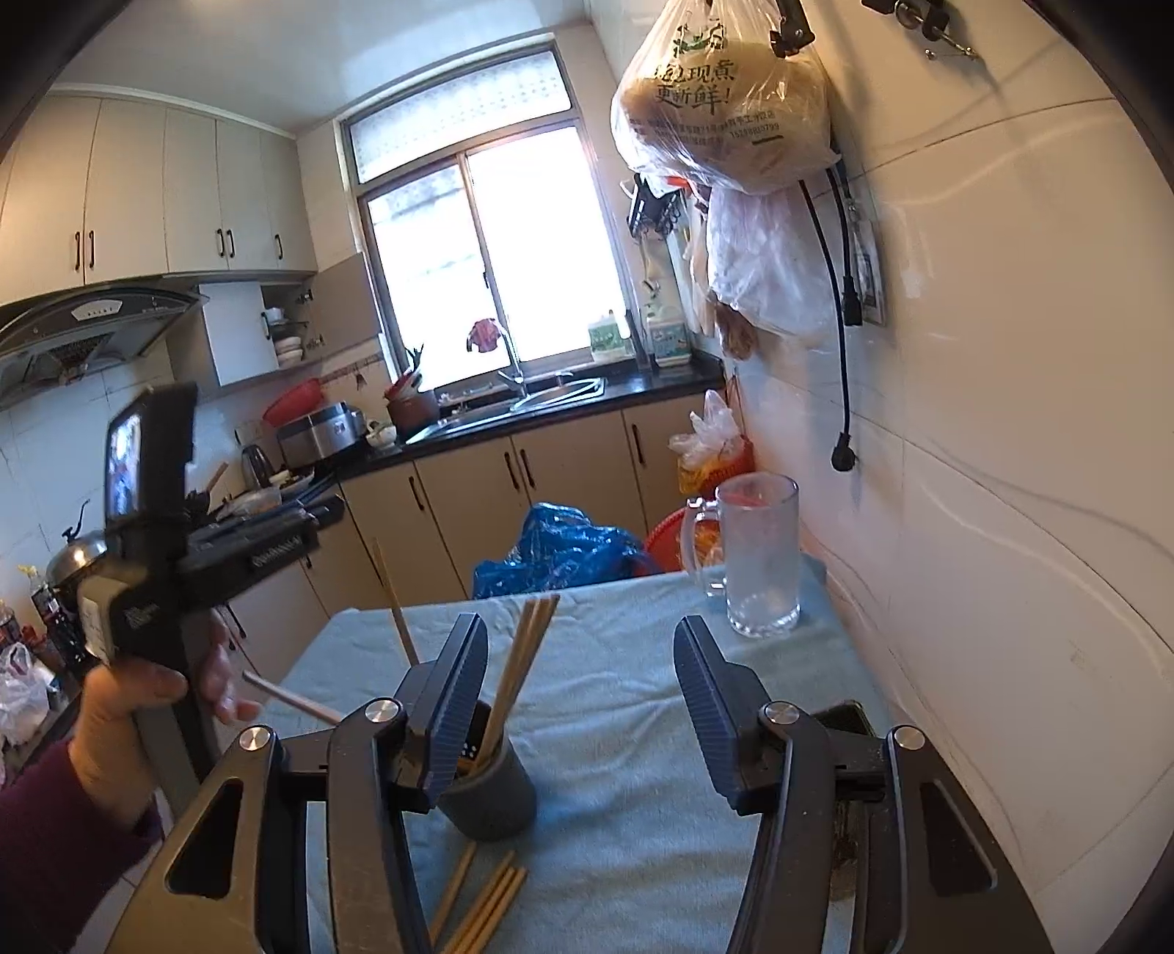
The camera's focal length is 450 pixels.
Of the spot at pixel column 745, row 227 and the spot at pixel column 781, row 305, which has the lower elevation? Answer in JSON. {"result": "spot at pixel column 781, row 305"}
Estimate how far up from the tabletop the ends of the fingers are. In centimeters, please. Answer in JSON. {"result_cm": 24.2}
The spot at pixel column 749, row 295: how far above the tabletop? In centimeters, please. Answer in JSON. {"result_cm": 32.6}
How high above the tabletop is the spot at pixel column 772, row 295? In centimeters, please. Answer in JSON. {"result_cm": 32.3}
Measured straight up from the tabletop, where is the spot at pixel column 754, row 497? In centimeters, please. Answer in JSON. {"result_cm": 13.3}
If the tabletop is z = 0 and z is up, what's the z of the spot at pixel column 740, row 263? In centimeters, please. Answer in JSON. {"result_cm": 37.2}
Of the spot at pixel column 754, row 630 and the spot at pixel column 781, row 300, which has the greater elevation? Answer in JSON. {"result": "spot at pixel column 781, row 300"}
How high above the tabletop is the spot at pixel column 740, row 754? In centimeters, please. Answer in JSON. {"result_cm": 25.2}
